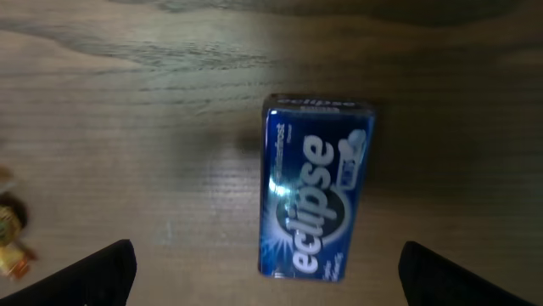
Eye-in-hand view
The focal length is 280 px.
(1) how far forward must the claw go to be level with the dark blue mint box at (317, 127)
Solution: 1.3 centimeters
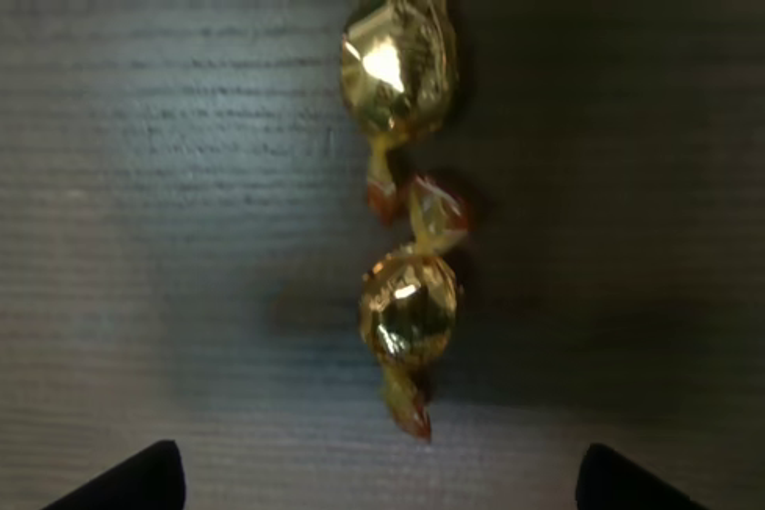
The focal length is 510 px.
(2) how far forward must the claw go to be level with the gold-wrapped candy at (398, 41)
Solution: 2.3 centimeters
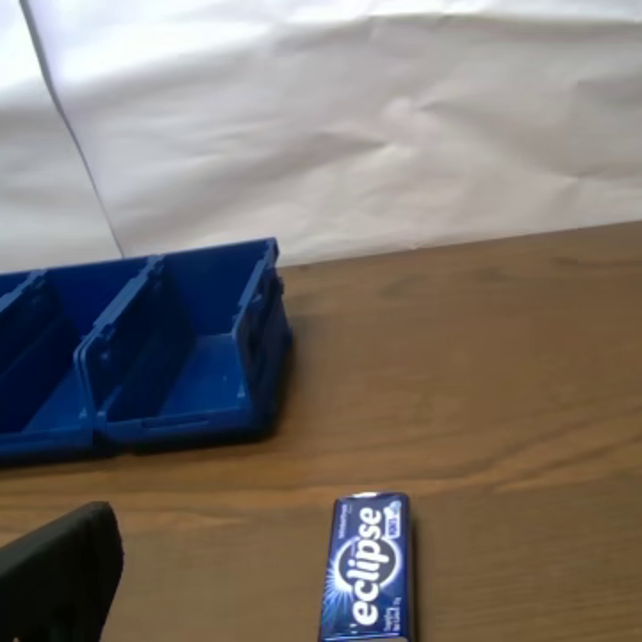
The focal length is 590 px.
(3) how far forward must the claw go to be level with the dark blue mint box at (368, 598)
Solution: 9.3 centimeters
